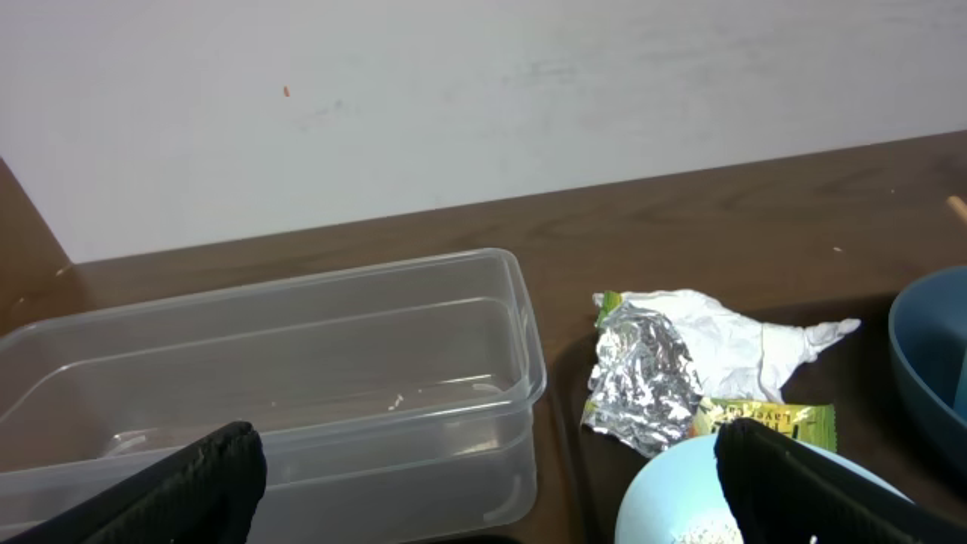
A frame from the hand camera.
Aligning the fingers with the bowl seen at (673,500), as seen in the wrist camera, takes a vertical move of 4.7 in down.
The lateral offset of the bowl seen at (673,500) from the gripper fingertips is 3.3 in to the right.
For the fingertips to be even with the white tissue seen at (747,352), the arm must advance 7.2 in.
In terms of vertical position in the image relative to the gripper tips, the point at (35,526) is further down.
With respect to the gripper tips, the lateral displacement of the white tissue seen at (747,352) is 6.4 in to the right.
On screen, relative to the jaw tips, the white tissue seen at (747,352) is higher.
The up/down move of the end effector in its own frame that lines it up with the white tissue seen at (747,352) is 4.2 in down.
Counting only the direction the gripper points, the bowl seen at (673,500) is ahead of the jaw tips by 3.3 in.
